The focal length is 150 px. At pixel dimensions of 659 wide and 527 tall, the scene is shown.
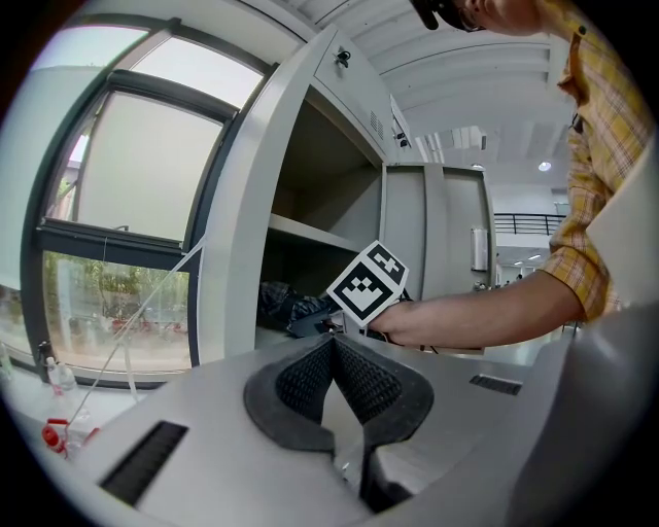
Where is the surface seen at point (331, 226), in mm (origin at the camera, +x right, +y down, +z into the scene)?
(4, -105, 466)

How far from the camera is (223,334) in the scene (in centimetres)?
11.6

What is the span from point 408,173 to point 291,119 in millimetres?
300

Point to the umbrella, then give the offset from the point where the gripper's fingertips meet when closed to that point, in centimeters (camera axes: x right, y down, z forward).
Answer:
(282, 305), offset (-9.0, 2.3, 15.0)

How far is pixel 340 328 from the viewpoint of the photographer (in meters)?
0.209

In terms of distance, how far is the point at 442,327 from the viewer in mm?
146

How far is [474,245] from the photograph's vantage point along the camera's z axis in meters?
0.264

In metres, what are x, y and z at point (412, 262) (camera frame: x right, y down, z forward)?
(0.176, 0.003, 0.309)

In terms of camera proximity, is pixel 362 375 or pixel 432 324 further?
pixel 432 324

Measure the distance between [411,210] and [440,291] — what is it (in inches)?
7.34

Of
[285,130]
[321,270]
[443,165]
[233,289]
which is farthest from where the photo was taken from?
[321,270]

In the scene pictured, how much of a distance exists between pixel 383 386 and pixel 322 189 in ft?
1.829

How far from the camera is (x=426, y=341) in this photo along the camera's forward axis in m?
0.160

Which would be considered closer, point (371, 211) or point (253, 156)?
point (253, 156)

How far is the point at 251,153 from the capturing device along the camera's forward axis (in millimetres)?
139

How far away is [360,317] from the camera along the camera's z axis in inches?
6.53

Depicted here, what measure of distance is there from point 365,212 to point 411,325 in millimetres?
302

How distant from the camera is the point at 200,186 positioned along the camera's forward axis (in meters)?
0.590
